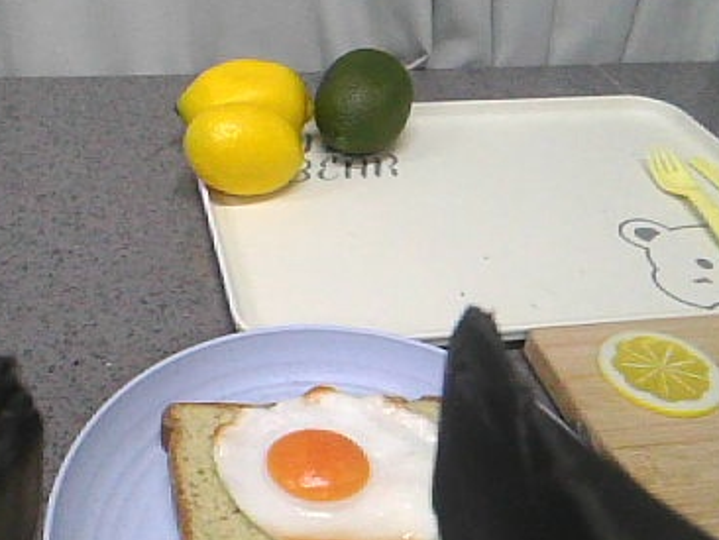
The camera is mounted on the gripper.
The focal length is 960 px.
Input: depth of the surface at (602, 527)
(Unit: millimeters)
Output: 84mm
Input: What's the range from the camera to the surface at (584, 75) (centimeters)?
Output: 83.6cm
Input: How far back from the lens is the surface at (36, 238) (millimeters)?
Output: 555mm
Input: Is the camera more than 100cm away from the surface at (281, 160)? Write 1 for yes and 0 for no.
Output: 0
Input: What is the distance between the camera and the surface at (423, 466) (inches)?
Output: 15.5in
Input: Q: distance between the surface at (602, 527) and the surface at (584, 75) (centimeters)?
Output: 79.3cm
